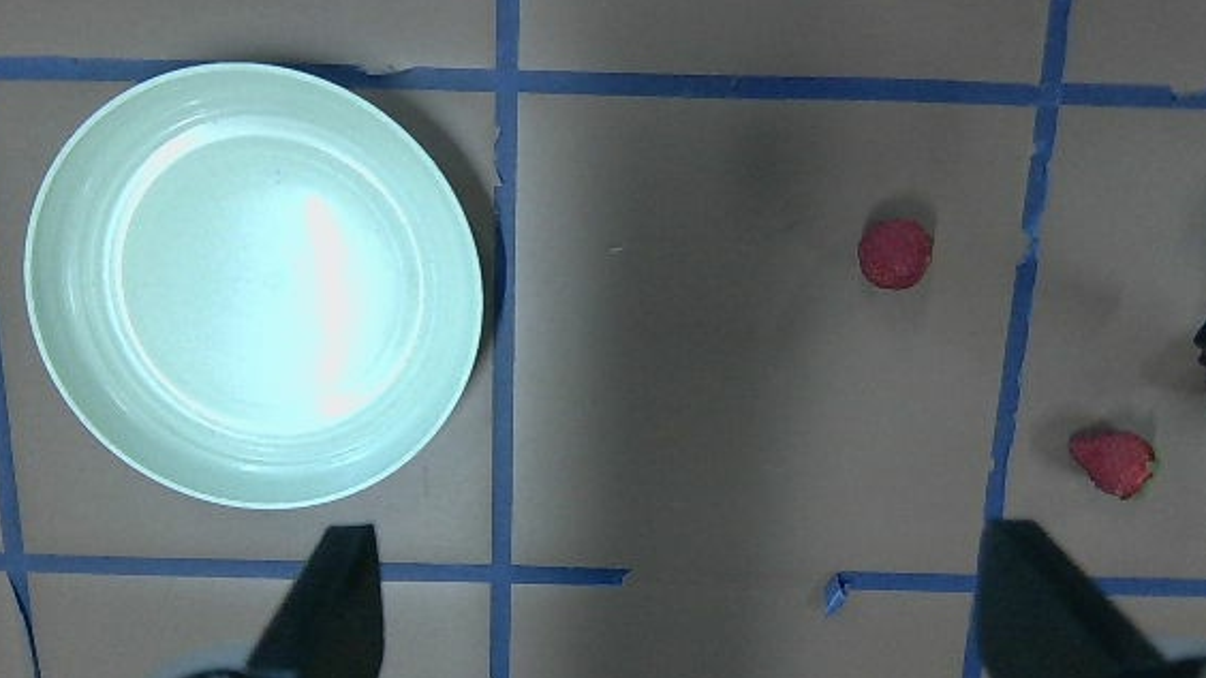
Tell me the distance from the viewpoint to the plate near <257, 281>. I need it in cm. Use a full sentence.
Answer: The distance from the camera to the plate near <257, 281> is 44.7 centimeters.
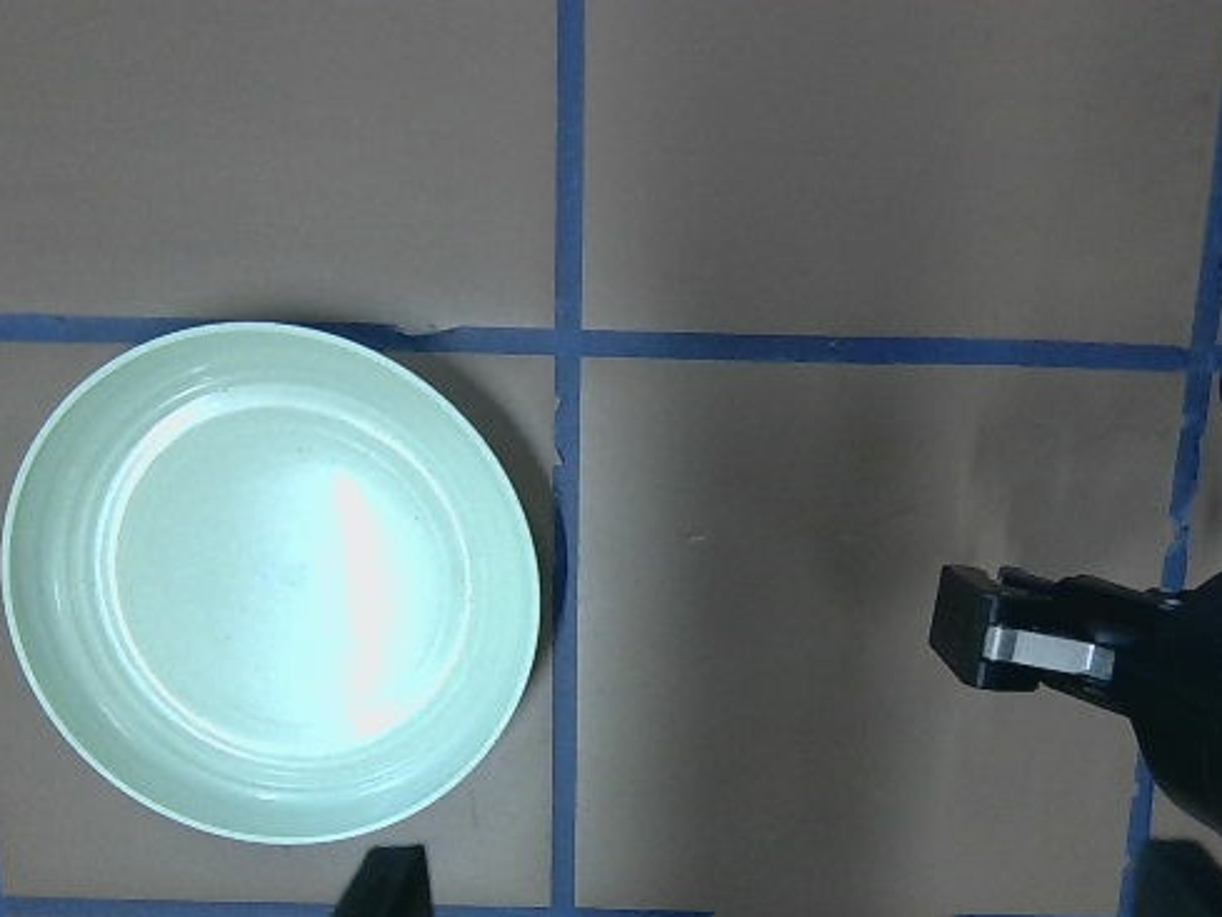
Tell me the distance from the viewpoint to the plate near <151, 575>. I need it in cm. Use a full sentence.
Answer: The distance from the camera to the plate near <151, 575> is 44.3 centimeters.
